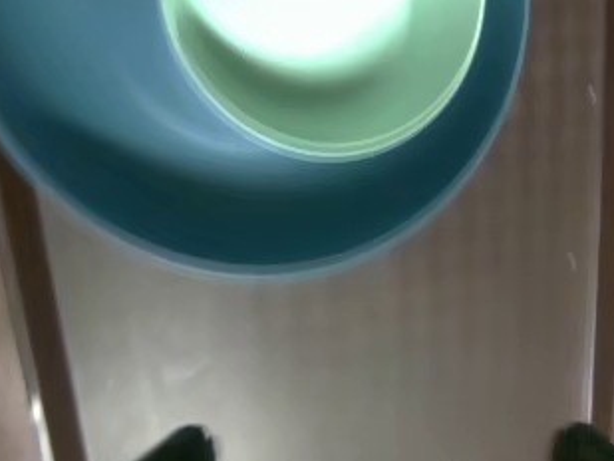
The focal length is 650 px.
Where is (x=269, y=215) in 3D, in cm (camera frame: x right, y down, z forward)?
(-1.5, -0.6, 26.9)

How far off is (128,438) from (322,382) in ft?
0.295

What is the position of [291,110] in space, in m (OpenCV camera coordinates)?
(-0.006, -0.049, 0.267)

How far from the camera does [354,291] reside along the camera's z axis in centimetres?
30.8

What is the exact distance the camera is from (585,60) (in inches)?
12.46

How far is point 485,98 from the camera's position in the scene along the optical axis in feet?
0.854

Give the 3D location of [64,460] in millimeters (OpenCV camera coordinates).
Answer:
(-101, 96, 283)

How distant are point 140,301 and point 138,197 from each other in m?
0.053

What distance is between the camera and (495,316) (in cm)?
33.5

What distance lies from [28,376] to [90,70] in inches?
4.87

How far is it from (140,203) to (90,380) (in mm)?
87

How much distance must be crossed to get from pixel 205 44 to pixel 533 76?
16.1 centimetres

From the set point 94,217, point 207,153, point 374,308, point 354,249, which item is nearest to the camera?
point 94,217

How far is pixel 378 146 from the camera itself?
241 millimetres

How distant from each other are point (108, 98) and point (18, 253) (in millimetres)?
69

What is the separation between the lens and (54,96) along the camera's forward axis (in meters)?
0.241

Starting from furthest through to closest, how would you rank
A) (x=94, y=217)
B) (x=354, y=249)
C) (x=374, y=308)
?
(x=374, y=308), (x=354, y=249), (x=94, y=217)

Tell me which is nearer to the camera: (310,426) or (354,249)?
(354,249)

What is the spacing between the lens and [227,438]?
1.003 ft

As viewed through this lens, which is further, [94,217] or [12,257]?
[12,257]

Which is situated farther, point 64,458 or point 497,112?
point 64,458

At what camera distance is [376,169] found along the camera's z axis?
10.93 inches

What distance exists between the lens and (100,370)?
0.925 feet
